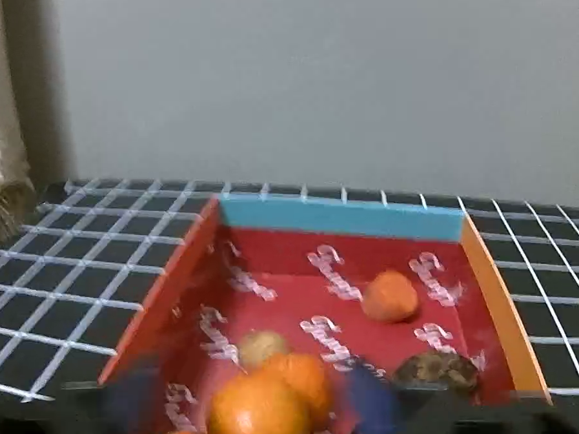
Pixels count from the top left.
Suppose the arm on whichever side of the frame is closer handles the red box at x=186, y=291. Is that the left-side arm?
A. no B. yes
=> B. yes
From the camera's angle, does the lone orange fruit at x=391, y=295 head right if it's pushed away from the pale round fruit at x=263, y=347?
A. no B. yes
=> B. yes
